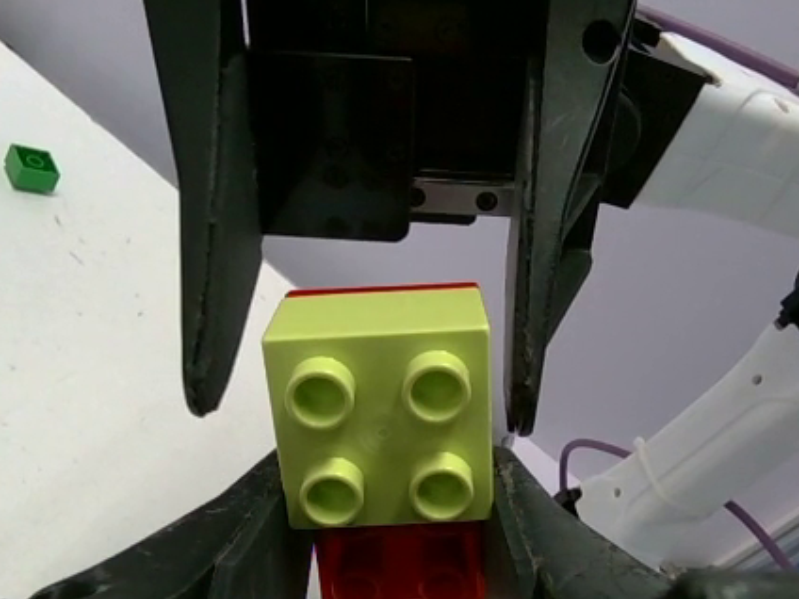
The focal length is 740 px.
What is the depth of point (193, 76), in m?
0.15
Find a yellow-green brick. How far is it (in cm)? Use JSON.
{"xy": [383, 407], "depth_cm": 10.5}
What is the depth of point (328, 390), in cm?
10.3
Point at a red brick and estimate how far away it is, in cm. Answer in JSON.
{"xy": [398, 571], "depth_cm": 12.6}
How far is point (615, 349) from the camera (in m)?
0.79
